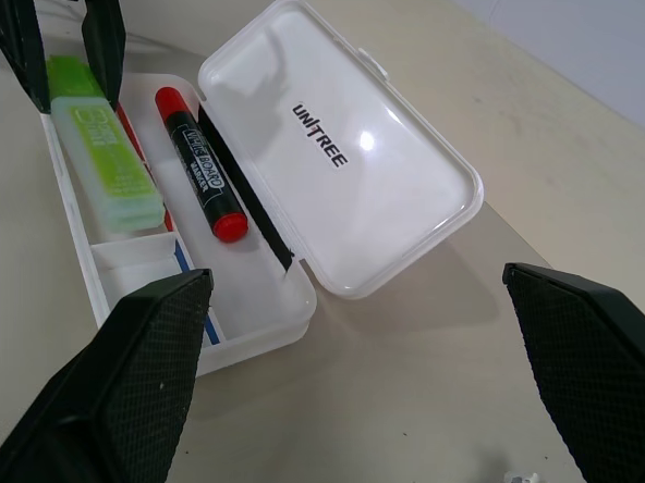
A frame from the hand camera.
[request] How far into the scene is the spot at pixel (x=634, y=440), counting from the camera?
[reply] Approximately 0.061 meters.
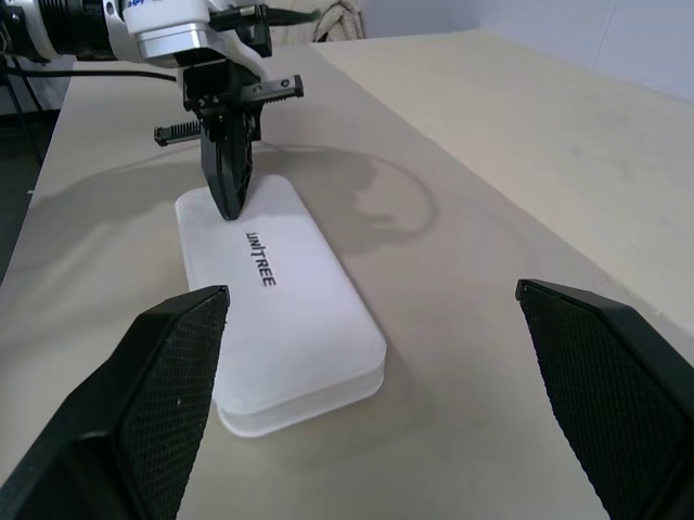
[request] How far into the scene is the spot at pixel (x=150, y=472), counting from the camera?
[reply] Approximately 0.062 meters.
